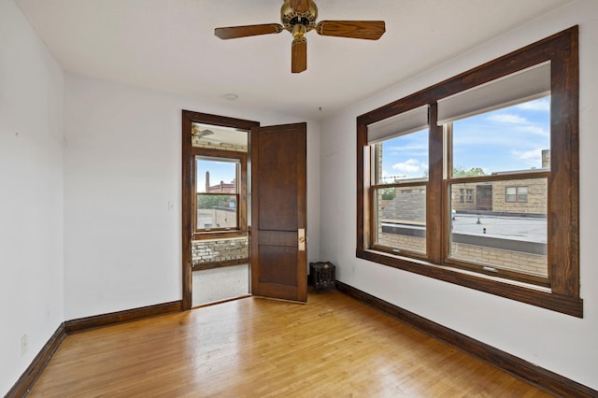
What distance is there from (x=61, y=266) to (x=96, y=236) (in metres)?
0.40

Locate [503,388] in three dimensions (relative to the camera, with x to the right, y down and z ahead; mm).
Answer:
(1485, 1376, 1979)

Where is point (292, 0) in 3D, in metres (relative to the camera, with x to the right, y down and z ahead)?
(-0.04, -1.15, 1.57)

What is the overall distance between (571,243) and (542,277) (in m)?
0.38

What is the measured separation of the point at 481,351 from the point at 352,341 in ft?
3.57

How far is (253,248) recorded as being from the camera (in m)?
3.89

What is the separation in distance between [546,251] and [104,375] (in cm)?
357

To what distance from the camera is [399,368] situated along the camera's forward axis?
2.20 m

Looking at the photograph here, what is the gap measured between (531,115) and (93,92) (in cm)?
417

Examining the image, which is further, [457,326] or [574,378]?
[457,326]

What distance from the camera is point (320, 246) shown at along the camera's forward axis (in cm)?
455

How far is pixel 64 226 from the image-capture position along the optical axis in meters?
2.78

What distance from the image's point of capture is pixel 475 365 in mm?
2248

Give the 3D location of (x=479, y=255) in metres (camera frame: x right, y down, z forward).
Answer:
(1.68, 0.53, 2.54)

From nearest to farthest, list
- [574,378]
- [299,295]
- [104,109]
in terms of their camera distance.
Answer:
1. [574,378]
2. [104,109]
3. [299,295]

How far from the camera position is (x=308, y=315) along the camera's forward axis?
3223 mm

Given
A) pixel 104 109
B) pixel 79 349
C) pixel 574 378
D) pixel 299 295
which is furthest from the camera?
pixel 299 295

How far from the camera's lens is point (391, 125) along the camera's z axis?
334 centimetres

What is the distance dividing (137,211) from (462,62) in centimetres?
372

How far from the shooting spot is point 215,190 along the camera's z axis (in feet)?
19.5

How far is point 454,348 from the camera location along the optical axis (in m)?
2.49

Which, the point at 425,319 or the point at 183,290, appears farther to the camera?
the point at 183,290

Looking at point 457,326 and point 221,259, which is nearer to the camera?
point 457,326
